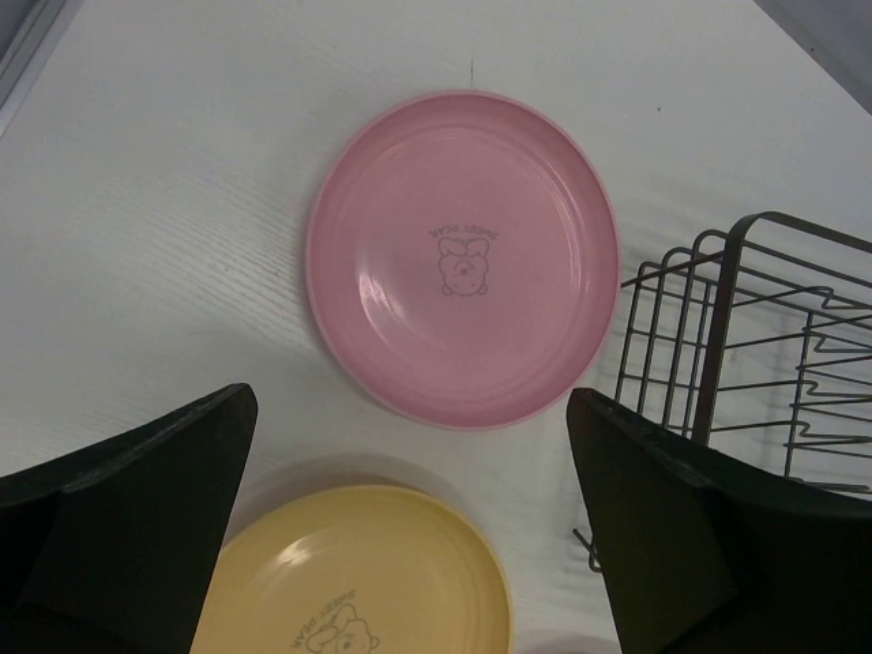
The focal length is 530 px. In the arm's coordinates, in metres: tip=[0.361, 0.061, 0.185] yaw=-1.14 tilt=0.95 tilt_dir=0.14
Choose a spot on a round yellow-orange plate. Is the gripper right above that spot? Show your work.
Round yellow-orange plate: pixel (356, 568)
Where the gripper would land: (315, 367)
Error right in the image ≈ 0.024 m
Error up in the image ≈ -0.119 m
Image right, in the arm's axes = (cos(yaw), sin(yaw)) = (cos(-1.14), sin(-1.14)) = (0.418, -0.909)
Image up, in the arm's axes = (-sin(yaw), cos(yaw)) = (0.909, 0.418)
Move = error right × image right + error up × image up = 0.024 × (0.418, -0.909) + (-0.119) × (0.909, 0.418) = (-0.098, -0.072) m
New position = tip + move = (0.361, 0.061) + (-0.098, -0.072) = (0.263, -0.011) m
Distance to move = √((-0.098)² + (-0.072)²) = 0.122 m
Lined up (within 0.02 m)? 0.122 ≥ 0.02, so no
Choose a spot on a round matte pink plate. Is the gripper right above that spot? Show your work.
Round matte pink plate: pixel (461, 248)
Where the gripper would land: (315, 367)
Error right in the image ≈ 0.088 m
Error up in the image ≈ 0.073 m
Image right, in the arm's axes = (cos(yaw), sin(yaw)) = (cos(-1.14), sin(-1.14)) = (0.418, -0.909)
Image up, in the arm's axes = (-sin(yaw), cos(yaw)) = (0.909, 0.418)
Move = error right × image right + error up × image up = 0.088 × (0.418, -0.909) + 0.073 × (0.909, 0.418) = (0.103, -0.049) m
New position = tip + move = (0.361, 0.061) + (0.103, -0.049) = (0.464, 0.012) m
Distance to move = √(0.103² + (-0.049)²) = 0.114 m
Lined up (within 0.02 m)? 0.114 ≥ 0.02, so no
